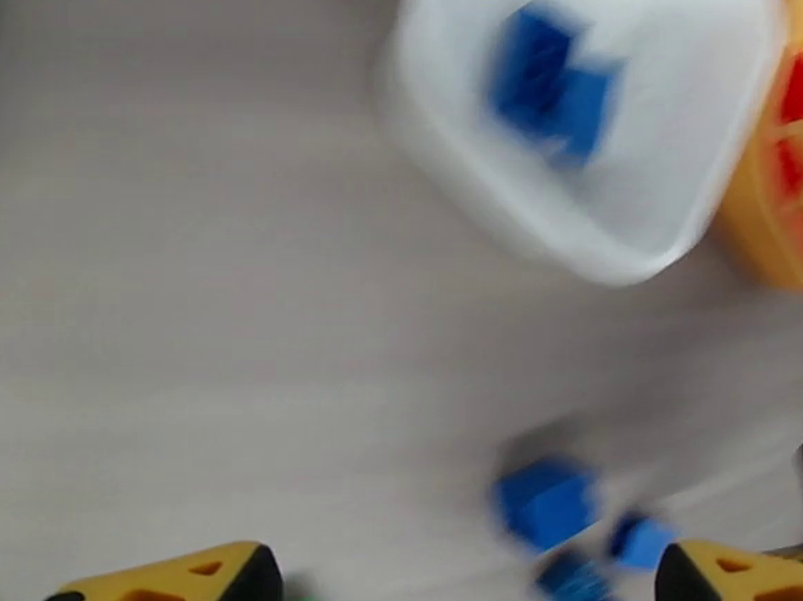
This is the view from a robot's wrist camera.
Swiping the blue lego near (545, 501) away from the gripper: left or right, from the camera's view?
Answer:
right
Which vertical rule-of-thirds line is the blue lego near (545, 501) nearer to: left or right?
Answer:
right
